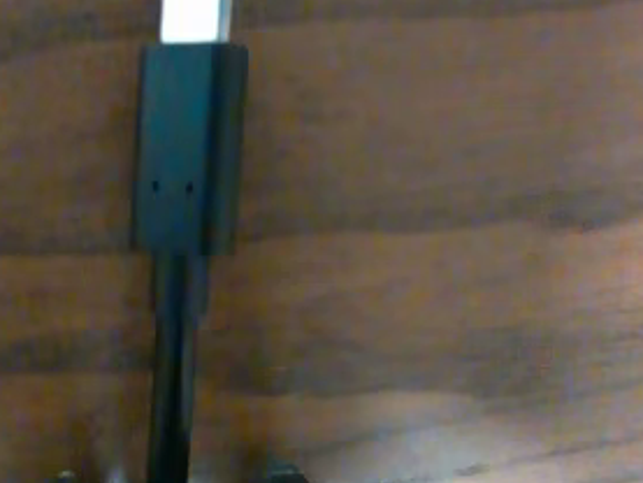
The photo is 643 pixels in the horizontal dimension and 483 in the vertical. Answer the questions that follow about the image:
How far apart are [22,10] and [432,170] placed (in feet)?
0.17

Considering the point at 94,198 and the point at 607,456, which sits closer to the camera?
the point at 94,198

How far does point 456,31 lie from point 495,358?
0.04 meters

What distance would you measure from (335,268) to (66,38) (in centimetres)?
4.2

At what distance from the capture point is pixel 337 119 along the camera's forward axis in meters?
0.09

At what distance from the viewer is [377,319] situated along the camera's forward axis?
0.10 m

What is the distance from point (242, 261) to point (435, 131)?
2.7cm

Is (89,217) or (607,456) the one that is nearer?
(89,217)

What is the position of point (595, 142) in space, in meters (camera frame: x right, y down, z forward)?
(0.032, -0.012, 0.099)

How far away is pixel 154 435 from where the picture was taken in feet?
0.30

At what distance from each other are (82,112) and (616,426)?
0.08m

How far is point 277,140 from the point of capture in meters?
0.09

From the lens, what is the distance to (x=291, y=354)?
0.10 m

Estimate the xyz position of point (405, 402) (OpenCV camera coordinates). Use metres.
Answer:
(0.010, 0.021, 0.101)

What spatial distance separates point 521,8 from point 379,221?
0.095ft

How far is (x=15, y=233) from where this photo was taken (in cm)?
8.5

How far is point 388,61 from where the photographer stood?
9.2 cm

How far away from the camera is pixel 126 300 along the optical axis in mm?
90

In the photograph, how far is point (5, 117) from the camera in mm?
82

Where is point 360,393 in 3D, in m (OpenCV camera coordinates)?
(0.005, 0.019, 0.099)
